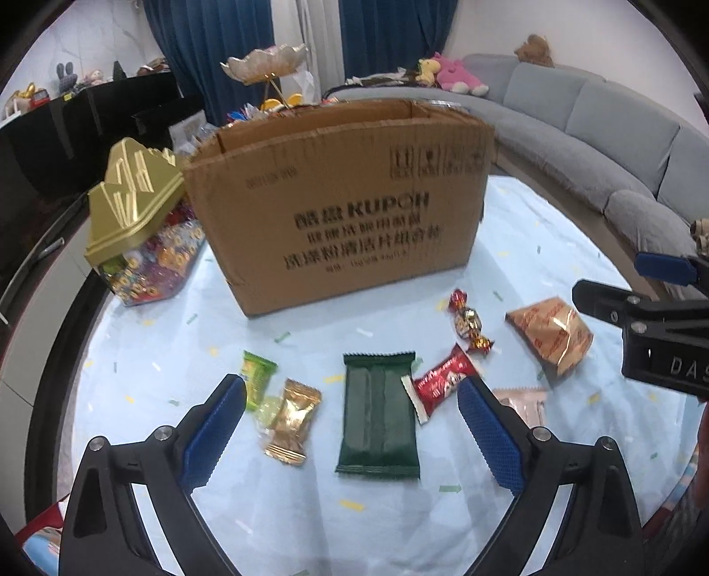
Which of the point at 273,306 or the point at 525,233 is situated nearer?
the point at 273,306

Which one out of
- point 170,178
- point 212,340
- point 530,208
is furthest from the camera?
point 530,208

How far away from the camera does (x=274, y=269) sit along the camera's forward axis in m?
0.209

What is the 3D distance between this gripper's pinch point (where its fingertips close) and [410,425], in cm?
6.9

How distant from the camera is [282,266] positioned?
8.25 inches

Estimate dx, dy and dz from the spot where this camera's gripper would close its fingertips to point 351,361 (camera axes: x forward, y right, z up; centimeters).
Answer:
(6.9, 0.0, -1.0)

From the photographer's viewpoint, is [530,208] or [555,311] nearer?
[555,311]

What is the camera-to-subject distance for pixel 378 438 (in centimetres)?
15.9

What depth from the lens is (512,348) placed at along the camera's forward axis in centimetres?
20.0

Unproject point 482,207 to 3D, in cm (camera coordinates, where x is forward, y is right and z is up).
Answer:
(21.5, 11.8, 8.4)

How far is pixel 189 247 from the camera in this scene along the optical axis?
0.307 meters

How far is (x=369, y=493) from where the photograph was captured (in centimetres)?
14.1

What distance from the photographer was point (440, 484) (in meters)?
0.140

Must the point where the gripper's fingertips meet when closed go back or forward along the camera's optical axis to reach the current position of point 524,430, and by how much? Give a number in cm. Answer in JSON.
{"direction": "back", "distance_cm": 6.4}

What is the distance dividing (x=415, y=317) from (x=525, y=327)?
0.324 ft

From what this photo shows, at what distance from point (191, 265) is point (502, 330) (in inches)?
14.27

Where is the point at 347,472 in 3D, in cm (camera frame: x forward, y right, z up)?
(14.9, -0.3, -10.9)

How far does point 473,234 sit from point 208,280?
0.957 feet

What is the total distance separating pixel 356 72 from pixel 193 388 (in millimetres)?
2740

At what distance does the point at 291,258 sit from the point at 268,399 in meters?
0.108

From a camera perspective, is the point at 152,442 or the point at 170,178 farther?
the point at 170,178

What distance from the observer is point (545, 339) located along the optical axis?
178 mm

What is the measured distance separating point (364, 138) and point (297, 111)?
149 mm

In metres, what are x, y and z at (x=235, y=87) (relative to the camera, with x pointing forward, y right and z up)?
(1.708, -1.031, 1.906)

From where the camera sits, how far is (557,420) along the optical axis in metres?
0.150

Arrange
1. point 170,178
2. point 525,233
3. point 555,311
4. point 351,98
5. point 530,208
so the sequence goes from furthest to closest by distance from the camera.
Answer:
point 351,98 → point 530,208 → point 525,233 → point 170,178 → point 555,311

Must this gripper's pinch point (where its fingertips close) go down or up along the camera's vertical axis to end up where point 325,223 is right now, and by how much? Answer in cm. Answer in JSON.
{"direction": "up", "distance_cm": 9.1}
